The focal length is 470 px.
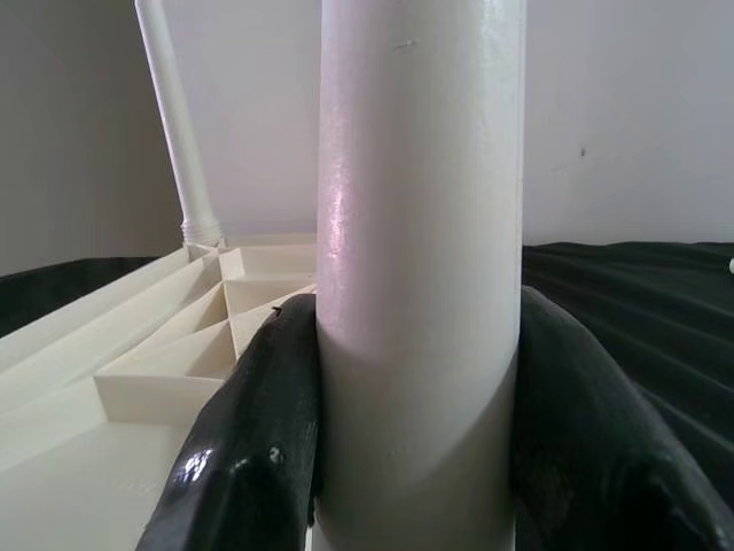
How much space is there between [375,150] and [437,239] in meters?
0.01

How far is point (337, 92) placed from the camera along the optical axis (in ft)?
0.23

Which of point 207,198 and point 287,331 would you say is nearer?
point 287,331

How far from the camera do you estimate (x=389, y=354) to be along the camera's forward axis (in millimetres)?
66

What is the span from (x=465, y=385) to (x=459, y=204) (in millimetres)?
25

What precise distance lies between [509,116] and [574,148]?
0.50m

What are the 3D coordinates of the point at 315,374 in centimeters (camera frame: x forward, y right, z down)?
(7.1, -0.7, 1.6)

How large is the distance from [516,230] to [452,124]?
0.062 ft

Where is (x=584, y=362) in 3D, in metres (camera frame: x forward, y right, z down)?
(0.063, 0.030, 0.013)

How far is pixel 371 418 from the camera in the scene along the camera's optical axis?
67 millimetres

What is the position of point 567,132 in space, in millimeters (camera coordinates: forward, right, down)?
(504, 221, -147)

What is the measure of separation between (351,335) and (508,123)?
0.04 metres

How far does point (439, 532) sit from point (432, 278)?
3.7 cm

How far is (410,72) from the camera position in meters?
0.06

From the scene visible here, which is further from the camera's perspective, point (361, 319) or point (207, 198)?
point (207, 198)

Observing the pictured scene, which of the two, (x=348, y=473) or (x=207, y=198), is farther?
(x=207, y=198)

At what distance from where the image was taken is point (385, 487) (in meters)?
0.07

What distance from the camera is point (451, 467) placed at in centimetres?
6.7

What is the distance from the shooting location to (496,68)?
0.211 ft

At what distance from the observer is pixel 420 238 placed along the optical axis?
0.211 feet

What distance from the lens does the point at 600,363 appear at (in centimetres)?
6.3
